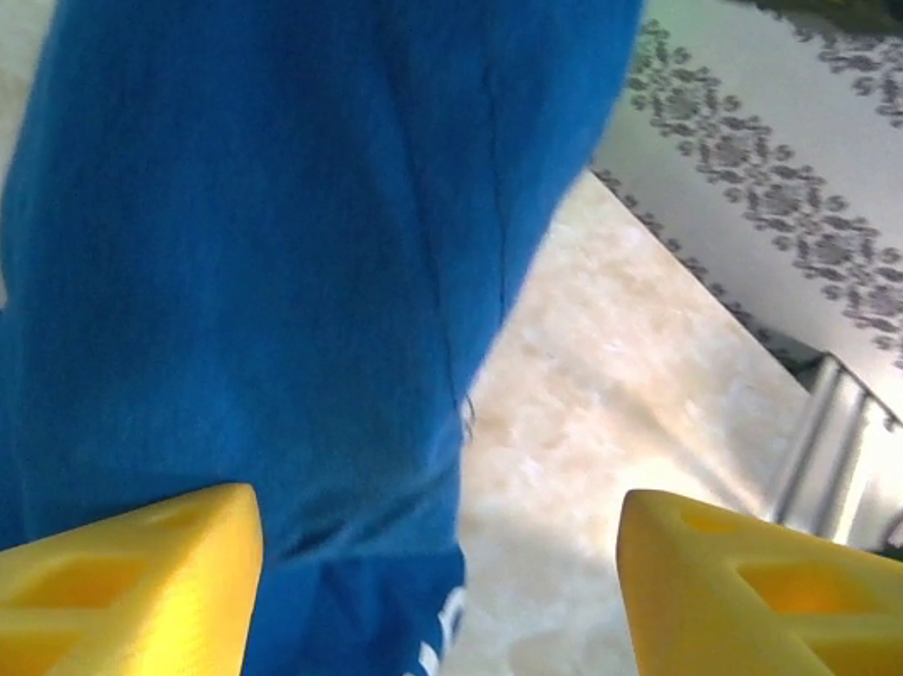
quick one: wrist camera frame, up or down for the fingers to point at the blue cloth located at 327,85 up
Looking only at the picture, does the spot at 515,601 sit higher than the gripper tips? no
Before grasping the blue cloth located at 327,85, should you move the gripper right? no
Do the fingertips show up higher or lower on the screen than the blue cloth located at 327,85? lower
